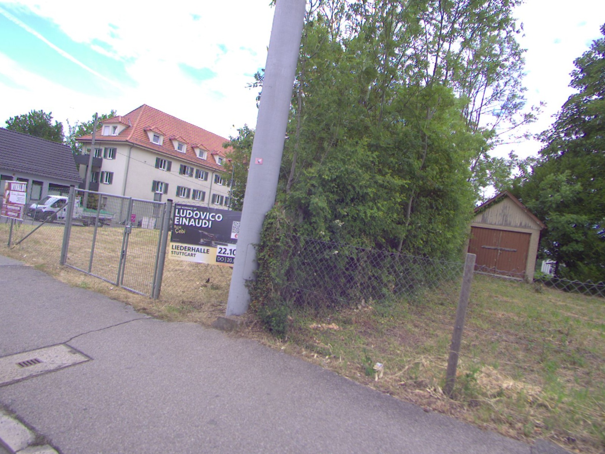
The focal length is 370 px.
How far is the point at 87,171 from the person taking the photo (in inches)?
1868

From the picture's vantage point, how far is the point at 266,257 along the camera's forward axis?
4586 mm

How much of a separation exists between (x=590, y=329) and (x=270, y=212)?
6.82m

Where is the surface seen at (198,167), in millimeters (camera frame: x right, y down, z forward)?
(-14701, -8103, 53239)

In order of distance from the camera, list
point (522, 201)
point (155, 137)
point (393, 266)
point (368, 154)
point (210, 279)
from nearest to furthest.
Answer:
point (368, 154) → point (393, 266) → point (210, 279) → point (522, 201) → point (155, 137)

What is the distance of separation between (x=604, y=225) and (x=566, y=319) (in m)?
9.02

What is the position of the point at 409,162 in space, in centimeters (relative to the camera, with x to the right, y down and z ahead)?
(193, -111, 672)

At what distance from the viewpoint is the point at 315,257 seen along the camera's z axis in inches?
211

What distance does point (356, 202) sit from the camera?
20.1ft

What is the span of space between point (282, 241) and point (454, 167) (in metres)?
4.89

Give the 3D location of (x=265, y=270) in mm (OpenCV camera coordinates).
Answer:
(-463, 522, 4632)

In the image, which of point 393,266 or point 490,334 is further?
point 393,266

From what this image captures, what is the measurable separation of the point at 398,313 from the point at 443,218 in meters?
2.96

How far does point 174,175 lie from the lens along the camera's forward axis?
49734mm

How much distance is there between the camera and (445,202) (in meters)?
8.60

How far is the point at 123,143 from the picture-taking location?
43255 millimetres

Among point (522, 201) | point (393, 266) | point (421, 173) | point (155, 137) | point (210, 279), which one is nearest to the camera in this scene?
point (421, 173)

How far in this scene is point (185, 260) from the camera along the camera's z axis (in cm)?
578

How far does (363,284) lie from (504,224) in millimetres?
12502

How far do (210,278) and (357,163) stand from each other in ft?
14.4

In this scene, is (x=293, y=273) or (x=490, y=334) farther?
(x=490, y=334)

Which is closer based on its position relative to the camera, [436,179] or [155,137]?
[436,179]

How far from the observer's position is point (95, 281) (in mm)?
6624
